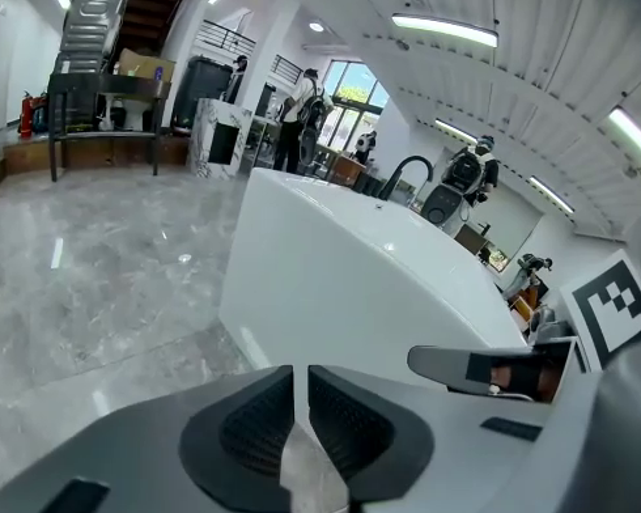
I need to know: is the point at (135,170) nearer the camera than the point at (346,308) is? No
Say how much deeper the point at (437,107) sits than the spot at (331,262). 310.0 cm
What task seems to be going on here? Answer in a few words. Unclear; gripper near a white counter
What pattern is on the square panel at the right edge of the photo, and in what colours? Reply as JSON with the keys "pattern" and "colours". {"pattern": "blocky square marker", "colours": ["black", "white"]}
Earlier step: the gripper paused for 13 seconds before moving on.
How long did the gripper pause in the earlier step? The gripper paused for 13 seconds.
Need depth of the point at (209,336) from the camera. 58.8 cm
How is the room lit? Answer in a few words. Brightly, by ceiling lights and windows
